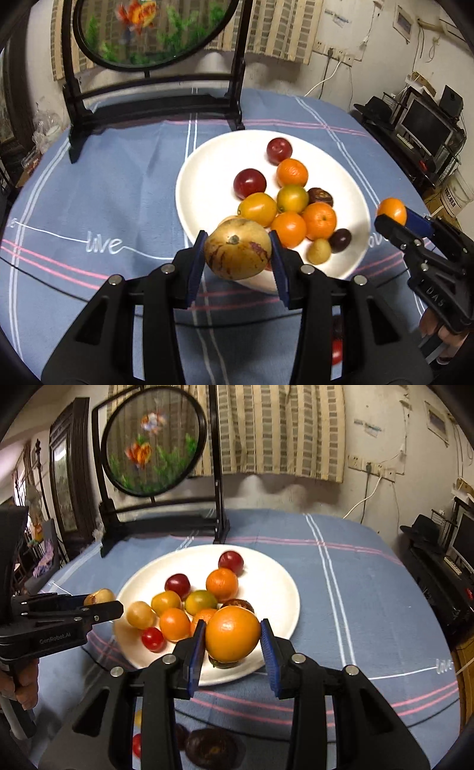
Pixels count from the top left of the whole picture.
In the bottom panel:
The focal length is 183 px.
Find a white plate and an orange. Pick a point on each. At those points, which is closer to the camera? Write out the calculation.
White plate: pixel (278, 581), depth ≈ 26.1 cm
Orange: pixel (232, 632), depth ≈ 10.5 cm
Compare the depths: 10.5 < 26.1
Answer: orange
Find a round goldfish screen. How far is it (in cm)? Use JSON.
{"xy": [154, 441], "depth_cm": 29.4}
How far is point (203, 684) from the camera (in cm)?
13.7
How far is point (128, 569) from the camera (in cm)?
33.8
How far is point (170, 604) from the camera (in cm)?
21.5
